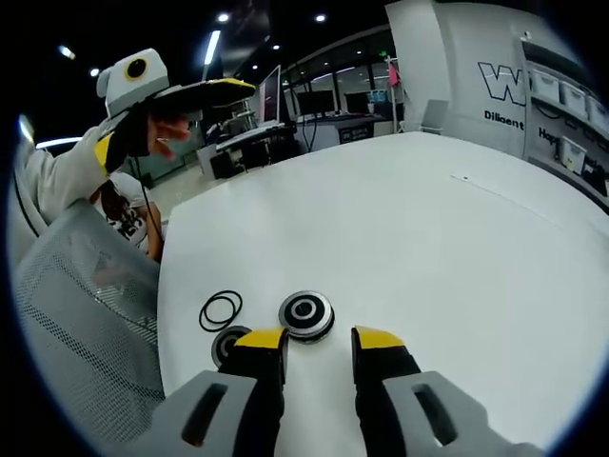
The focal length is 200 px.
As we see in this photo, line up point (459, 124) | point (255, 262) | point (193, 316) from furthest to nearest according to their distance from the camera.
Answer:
point (459, 124) > point (255, 262) > point (193, 316)

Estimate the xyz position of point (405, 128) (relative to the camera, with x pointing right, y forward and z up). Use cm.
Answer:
(117.3, 209.7, 134.0)

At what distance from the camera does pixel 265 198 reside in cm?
38.5

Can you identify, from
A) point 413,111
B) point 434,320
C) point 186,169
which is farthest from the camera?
point 186,169

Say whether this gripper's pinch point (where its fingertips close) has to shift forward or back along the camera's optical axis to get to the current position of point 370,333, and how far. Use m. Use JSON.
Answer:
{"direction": "back", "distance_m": 0.039}

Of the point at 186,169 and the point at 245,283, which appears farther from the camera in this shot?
the point at 186,169

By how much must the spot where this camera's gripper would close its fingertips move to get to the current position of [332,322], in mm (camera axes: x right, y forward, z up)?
(11, 18, -5)

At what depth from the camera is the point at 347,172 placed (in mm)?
430

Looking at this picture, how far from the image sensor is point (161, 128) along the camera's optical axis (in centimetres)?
16.8

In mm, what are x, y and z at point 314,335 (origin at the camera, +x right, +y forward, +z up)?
(1, 132, -72)

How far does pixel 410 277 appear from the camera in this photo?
173mm

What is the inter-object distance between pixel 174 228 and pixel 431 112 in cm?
250.1

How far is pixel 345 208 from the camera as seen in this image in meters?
0.299

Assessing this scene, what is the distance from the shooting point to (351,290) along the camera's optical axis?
175 millimetres

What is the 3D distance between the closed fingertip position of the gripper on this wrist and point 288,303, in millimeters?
37

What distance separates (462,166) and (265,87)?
0.846 meters

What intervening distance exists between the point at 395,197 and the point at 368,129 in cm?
212.2

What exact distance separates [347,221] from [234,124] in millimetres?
4145

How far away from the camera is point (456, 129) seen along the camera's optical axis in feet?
4.754

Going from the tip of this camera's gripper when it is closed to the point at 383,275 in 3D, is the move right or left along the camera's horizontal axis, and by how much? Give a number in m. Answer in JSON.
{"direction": "right", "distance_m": 0.064}

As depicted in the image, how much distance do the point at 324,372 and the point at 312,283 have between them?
8.9 cm

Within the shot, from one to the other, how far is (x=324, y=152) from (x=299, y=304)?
1.910 ft

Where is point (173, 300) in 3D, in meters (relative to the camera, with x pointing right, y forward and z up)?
(-0.168, 0.193, -0.080)

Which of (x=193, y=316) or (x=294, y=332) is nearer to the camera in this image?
(x=294, y=332)

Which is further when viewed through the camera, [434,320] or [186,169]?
[186,169]

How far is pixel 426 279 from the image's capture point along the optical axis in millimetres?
167

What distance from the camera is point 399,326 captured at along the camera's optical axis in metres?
0.137
